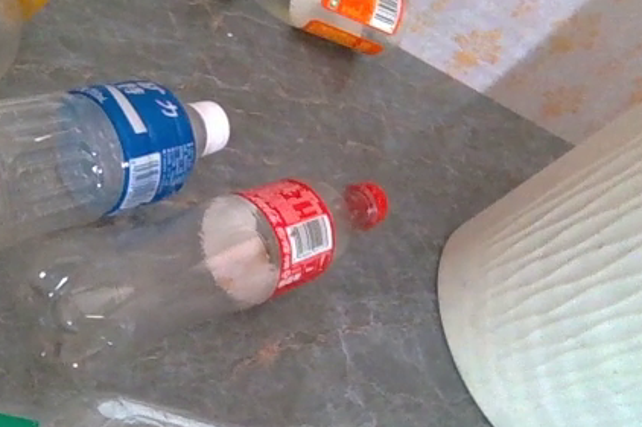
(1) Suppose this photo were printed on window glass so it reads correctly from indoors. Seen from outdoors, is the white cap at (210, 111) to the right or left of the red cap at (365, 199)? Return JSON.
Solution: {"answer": "right"}
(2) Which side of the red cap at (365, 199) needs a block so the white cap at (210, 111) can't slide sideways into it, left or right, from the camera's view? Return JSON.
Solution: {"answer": "left"}
